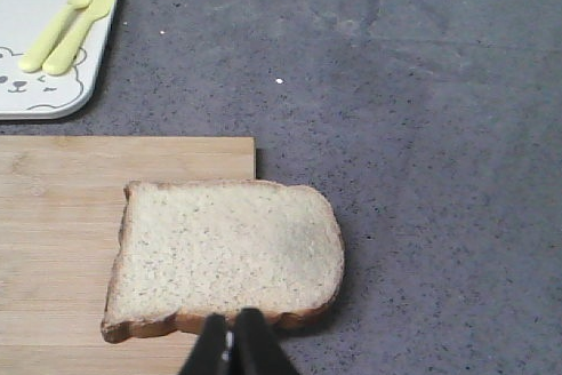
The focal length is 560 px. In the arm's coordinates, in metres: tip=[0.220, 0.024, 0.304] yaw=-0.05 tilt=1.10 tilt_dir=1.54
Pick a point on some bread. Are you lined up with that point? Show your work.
Bread: at (223, 255)
Going straight down, the gripper lands: below the picture
Error right in the picture ≈ -0.017 m
Error up in the picture ≈ 0.148 m
Picture right, in the arm's axes = (cos(yaw), sin(yaw)) = (cos(-0.05), sin(-0.05)) = (0.999, -0.050)
Picture up, in the arm's axes = (-sin(yaw), cos(yaw)) = (0.050, 0.999)
Move = error right * picture right + error up * picture up = -0.017 * (0.999, -0.050) + 0.148 * (0.050, 0.999) = (-0.010, 0.149) m
Target = tip + move = (0.220, 0.024) + (-0.010, 0.149) = (0.210, 0.173) m
Length of the move = sqrt((-0.010)^2 + 0.149^2) = 0.149 m
Lined up (within 0.02 m)? 0.149 >= 0.02, so no
